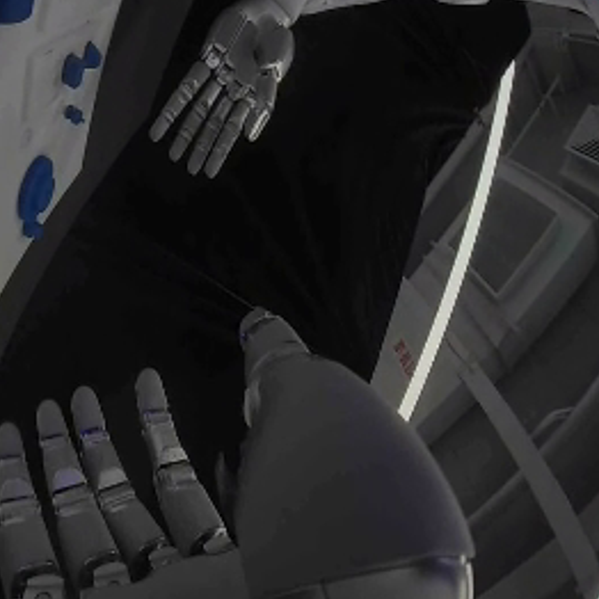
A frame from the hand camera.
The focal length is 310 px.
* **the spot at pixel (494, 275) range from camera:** 2332 millimeters
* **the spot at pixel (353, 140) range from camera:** 1065 millimeters
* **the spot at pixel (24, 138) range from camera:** 193 millimeters
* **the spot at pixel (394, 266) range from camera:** 1255 millimeters
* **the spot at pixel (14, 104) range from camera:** 157 millimeters
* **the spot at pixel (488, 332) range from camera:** 2213 millimeters
